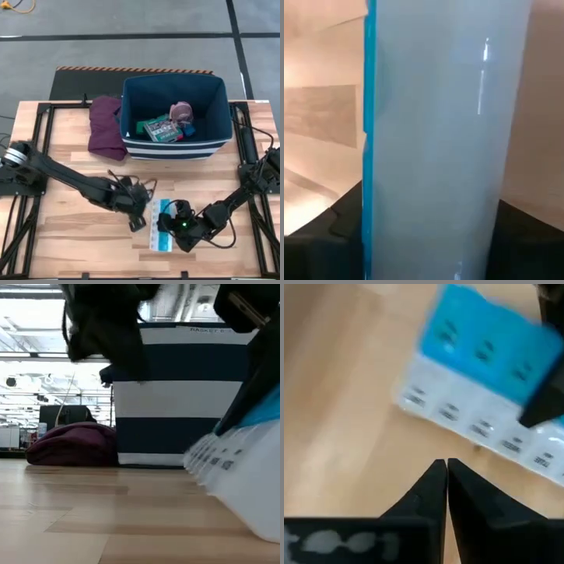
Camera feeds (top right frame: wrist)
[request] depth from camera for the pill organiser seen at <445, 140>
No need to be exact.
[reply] Roughly 6 centimeters
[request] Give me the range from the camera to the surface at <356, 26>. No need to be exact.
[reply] Roughly 17 centimeters
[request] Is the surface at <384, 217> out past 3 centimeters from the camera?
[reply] Yes
